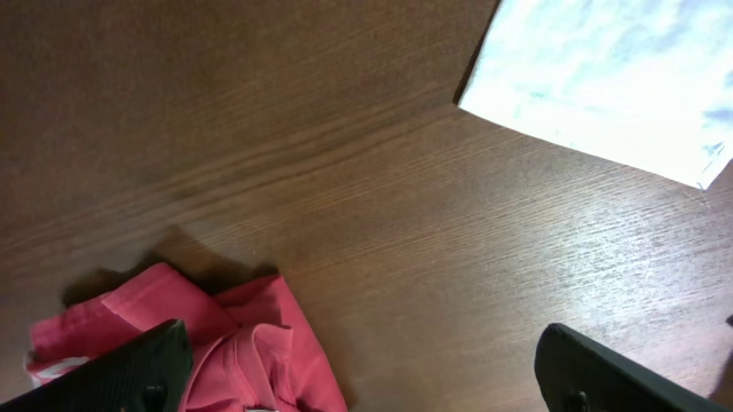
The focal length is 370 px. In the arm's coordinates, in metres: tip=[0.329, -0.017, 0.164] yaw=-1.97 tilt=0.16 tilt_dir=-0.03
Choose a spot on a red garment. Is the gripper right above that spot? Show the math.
Red garment: at (245, 365)
Spot straight below the gripper: (378, 185)
Offset right in the image ≈ -0.084 m
Offset up in the image ≈ -0.112 m
Image right, in the arm's axes = (cos(yaw), sin(yaw)) = (cos(-1.97), sin(-1.97)) = (-0.389, -0.921)
Image up, in the arm's axes = (-sin(yaw), cos(yaw)) = (0.921, -0.389)
Move = offset right × image right + offset up × image up = -0.084 × (-0.389, -0.921) + (-0.112) × (0.921, -0.389) = (-0.070, 0.121) m
New position = tip + move = (0.329, -0.017) + (-0.070, 0.121) = (0.259, 0.104) m
Length of the move = √((-0.070)² + 0.121²) = 0.140 m
Lined up (within 0.02 m)? 0.140 ≥ 0.02, so no
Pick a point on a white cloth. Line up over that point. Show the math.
White cloth: at (601, 76)
Spot straight below the gripper: (378, 185)
Offset right in the image ≈ 0.138 m
Offset up in the image ≈ 0.074 m
Image right, in the arm's axes = (cos(yaw), sin(yaw)) = (cos(-1.97), sin(-1.97)) = (-0.389, -0.921)
Image up, in the arm's axes = (-sin(yaw), cos(yaw)) = (0.921, -0.389)
Move = offset right × image right + offset up × image up = 0.138 × (-0.389, -0.921) + 0.074 × (0.921, -0.389) = (0.014, -0.156) m
New position = tip + move = (0.329, -0.017) + (0.014, -0.156) = (0.343, -0.173) m
Length of the move = √(0.014² + (-0.156)²) = 0.157 m
Already lined up (within 0.02 m)? 0.157 ≥ 0.02, so no
